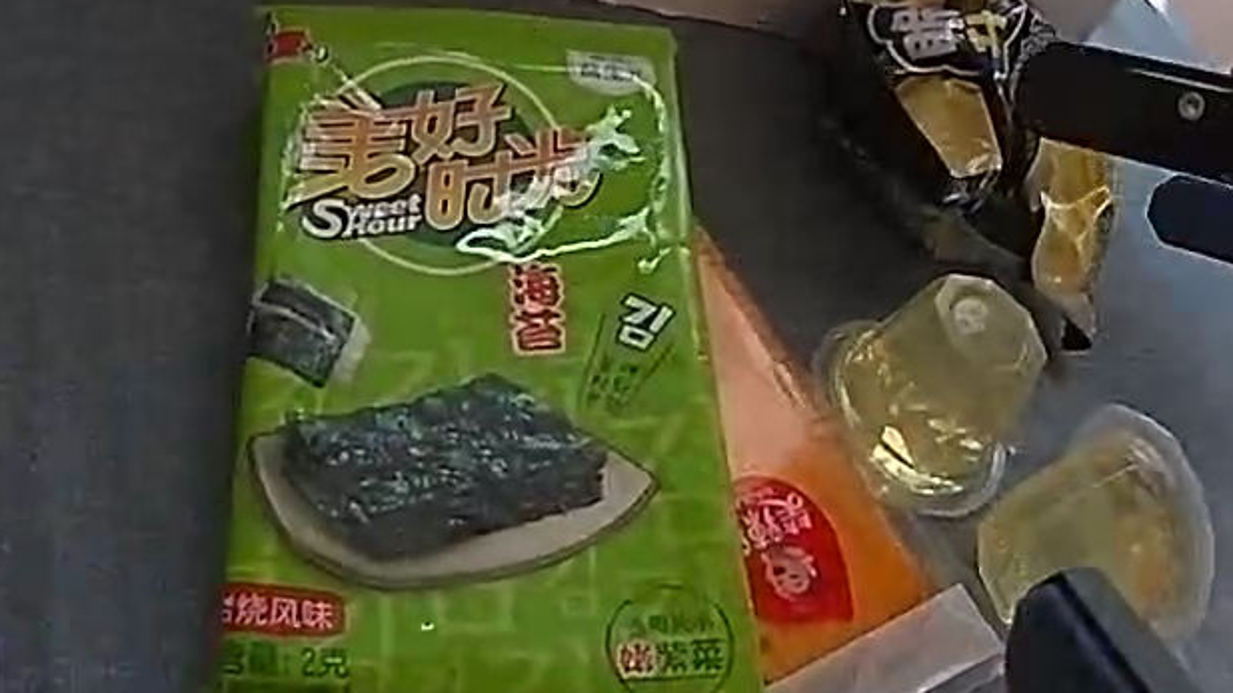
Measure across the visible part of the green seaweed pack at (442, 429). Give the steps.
Actual size ≈ 6.7 cm
Edges: (238, 429), (718, 429)
Size in the image = 718 − 238 = 480 px
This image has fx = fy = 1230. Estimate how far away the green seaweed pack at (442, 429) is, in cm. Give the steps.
Depth = focal length × actual size ÷ size in the image = 1230 × 6.7 ÷ 480 = 17.2 cm
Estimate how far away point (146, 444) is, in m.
0.17
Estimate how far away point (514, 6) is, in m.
0.28
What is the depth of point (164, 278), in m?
0.20
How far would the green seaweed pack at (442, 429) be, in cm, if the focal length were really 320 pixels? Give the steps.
Depth = focal length × actual size ÷ size in the image = 320 × 6.7 ÷ 480 = 4.5 cm
